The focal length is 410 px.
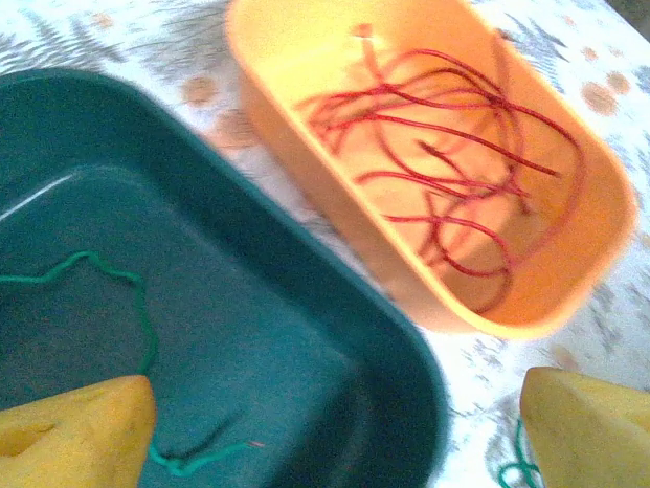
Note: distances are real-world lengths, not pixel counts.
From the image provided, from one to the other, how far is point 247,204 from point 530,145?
0.203m

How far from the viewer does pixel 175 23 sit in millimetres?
284

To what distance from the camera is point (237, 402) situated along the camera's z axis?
20.3cm

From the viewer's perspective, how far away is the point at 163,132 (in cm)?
18.6

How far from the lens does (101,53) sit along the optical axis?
10.26 inches

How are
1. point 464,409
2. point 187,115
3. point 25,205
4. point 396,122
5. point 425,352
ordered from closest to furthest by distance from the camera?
point 425,352 < point 25,205 < point 464,409 < point 187,115 < point 396,122

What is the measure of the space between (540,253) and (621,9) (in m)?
0.408

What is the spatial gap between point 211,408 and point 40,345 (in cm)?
8.6

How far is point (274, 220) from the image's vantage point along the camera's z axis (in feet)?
0.590

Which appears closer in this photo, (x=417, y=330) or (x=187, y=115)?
(x=417, y=330)

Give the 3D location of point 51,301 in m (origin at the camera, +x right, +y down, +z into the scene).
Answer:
(-0.134, 0.028, 0.199)

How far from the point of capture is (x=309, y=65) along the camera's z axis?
0.290 metres

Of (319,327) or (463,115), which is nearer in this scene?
(319,327)

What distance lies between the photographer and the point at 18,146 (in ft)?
0.614

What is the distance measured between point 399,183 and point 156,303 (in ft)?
0.549

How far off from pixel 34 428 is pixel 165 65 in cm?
25.4

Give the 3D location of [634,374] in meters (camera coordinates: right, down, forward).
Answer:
(0.209, 0.088, 0.270)

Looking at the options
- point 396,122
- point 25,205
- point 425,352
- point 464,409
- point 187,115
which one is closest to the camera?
point 425,352

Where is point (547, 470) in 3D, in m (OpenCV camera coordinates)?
(0.046, 0.047, 0.083)

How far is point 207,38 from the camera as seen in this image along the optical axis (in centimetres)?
28.6

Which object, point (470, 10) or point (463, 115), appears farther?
point (463, 115)

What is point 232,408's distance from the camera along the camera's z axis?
202 millimetres

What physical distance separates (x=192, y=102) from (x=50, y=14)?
107 millimetres
